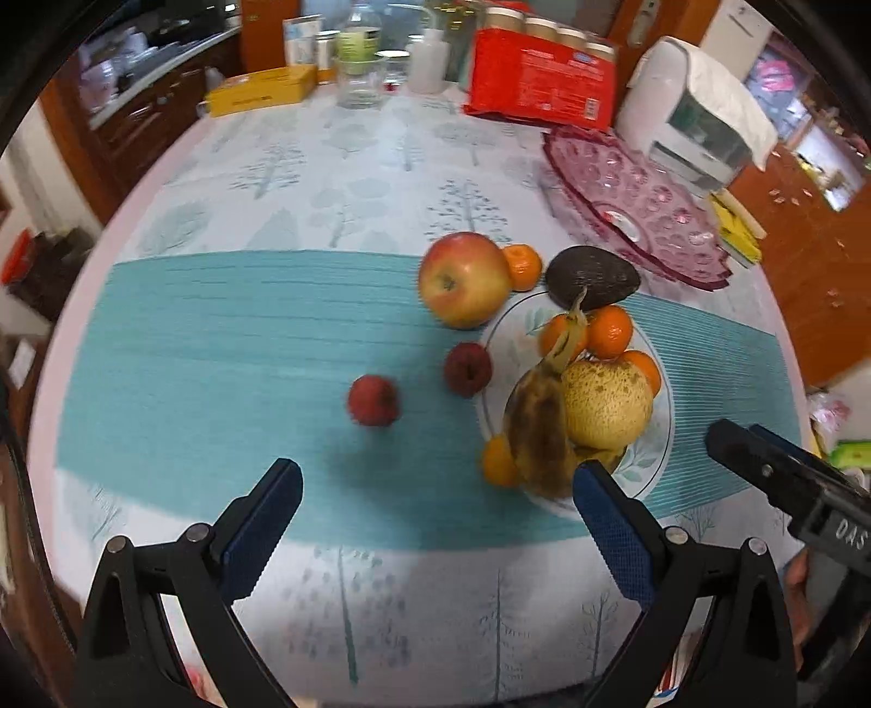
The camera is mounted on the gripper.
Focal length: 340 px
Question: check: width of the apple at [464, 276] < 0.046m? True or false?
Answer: False.

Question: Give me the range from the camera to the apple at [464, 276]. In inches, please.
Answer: 8.4in.

